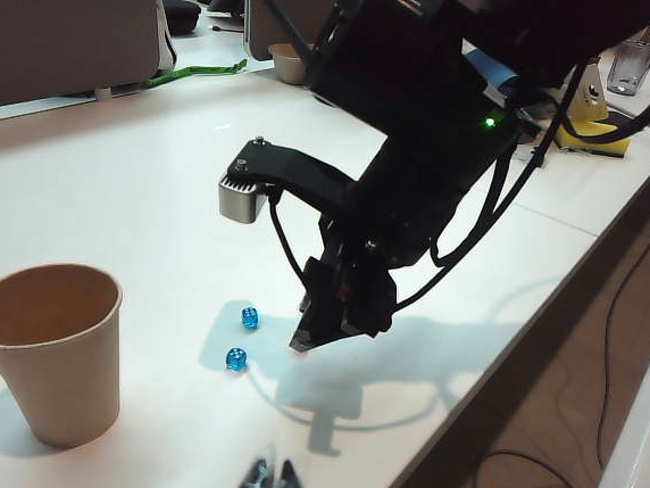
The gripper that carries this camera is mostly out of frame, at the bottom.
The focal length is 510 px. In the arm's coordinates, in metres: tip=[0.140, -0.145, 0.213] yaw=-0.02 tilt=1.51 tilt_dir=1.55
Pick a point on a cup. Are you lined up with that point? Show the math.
Cup: at (43, 323)
Spot straight below the gripper: below the image
Error right in the image ≈ -0.160 m
Error up in the image ≈ 0.189 m
Image right, in the arm's axes = (cos(yaw), sin(yaw)) = (cos(-0.02), sin(-0.02)) = (1.000, -0.020)
Image up, in the arm's axes = (-sin(yaw), cos(yaw)) = (0.020, 1.000)
Move = error right × image right + error up × image up = -0.160 × (1.000, -0.020) + 0.189 × (0.020, 1.000) = (-0.156, 0.192) m
Goal = tip + move = (0.140, -0.145) + (-0.156, 0.192) = (-0.016, 0.047) m
Length of the move = √((-0.156)² + 0.192²) = 0.247 m
Lined up (within 0.02 m)? 0.247 ≥ 0.02, so no
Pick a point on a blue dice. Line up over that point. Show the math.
Blue dice: at (235, 357)
Spot straight below the gripper: below the image
Error right in the image ≈ -0.053 m
Error up in the image ≈ 0.225 m
Image right, in the arm's axes = (cos(yaw), sin(yaw)) = (cos(-0.02), sin(-0.02)) = (1.000, -0.020)
Image up, in the arm's axes = (-sin(yaw), cos(yaw)) = (0.020, 1.000)
Move = error right × image right + error up × image up = -0.053 × (1.000, -0.020) + 0.225 × (0.020, 1.000) = (-0.049, 0.226) m
Goal = tip + move = (0.140, -0.145) + (-0.049, 0.226) = (0.091, 0.081) m
Length of the move = √((-0.049)² + 0.226²) = 0.231 m
Lined up already (within 0.02 m)? 0.231 ≥ 0.02, so no
